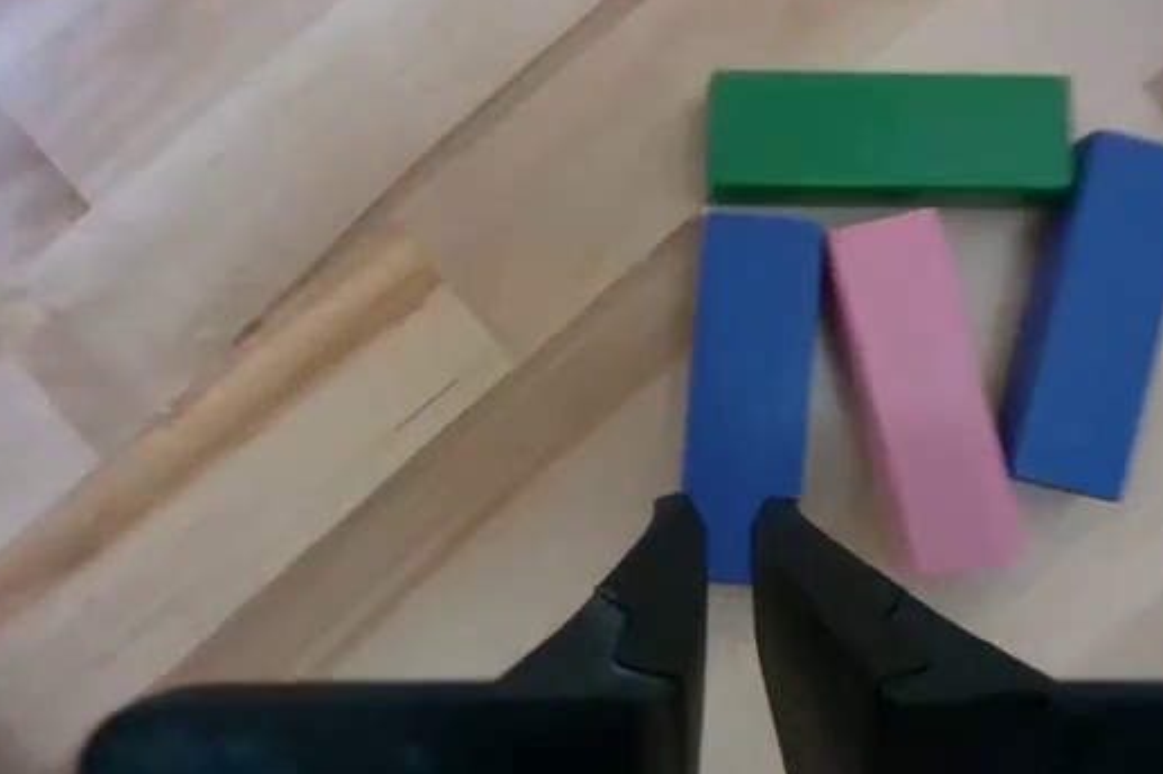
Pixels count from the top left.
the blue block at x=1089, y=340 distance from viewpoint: 6 inches
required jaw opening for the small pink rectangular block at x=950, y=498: 1 inch
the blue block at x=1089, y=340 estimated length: 3 inches
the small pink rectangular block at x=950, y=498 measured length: 3 inches
